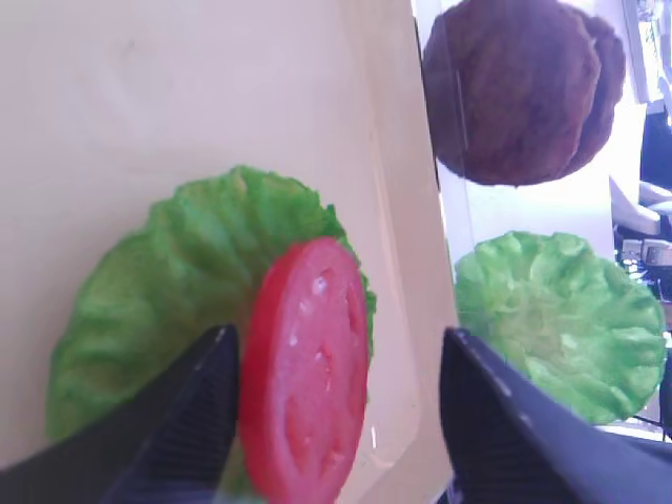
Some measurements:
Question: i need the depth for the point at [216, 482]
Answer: It's roughly 104 mm from the lens.

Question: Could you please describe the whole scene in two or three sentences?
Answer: Two dark, blurry gripper fingers reach in from the bottom of the view, with a red tomato slice on a green lettuce leaf over a pale beige surface. To the right, on a white surface, there are brown round pieces that look like patties and another green lettuce leaf. Part of a cluttered background is visible along the right edge.

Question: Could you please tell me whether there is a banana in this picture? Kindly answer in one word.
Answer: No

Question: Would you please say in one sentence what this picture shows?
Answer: A red tomato slice rests on a green lettuce leaf between two dark gripper fingers, with another lettuce leaf and brown round pieces off to the right.

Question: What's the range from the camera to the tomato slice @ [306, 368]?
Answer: 131 mm or so.

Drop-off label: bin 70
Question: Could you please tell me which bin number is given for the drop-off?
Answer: The drop-off is bin 70.

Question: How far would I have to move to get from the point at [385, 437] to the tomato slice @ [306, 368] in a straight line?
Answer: That's roughly 145 mm.

